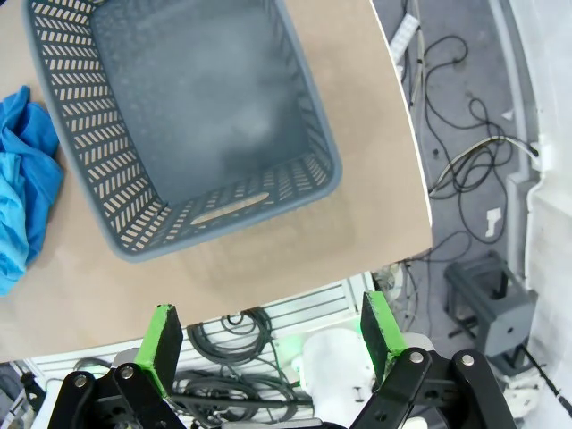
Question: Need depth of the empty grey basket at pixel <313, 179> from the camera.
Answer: The depth is 0.286 metres.

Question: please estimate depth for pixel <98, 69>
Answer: About 0.307 metres from the camera.

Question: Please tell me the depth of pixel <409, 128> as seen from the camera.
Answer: The depth is 0.361 metres.

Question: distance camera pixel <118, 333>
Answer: About 0.472 metres from the camera.

